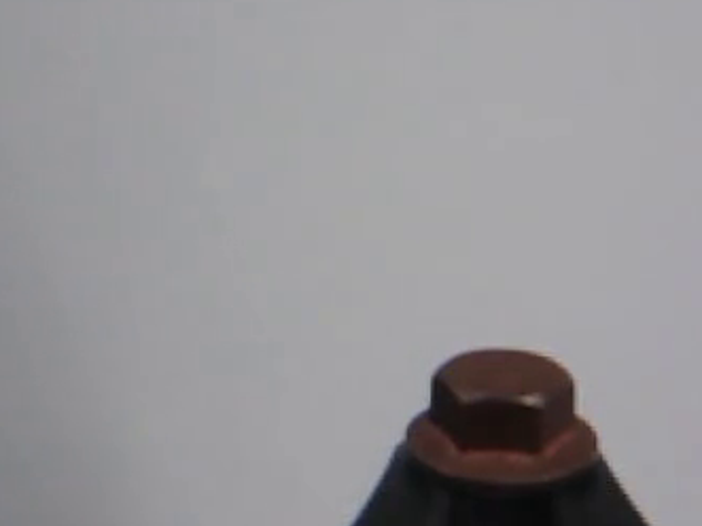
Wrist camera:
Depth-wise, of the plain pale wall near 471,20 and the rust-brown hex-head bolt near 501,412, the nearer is the rust-brown hex-head bolt.
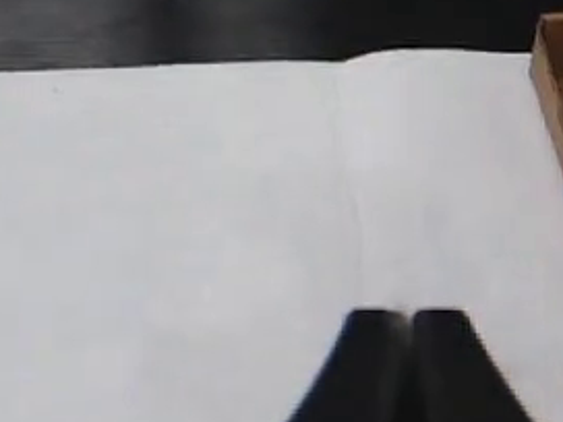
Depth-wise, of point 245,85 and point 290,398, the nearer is point 290,398.
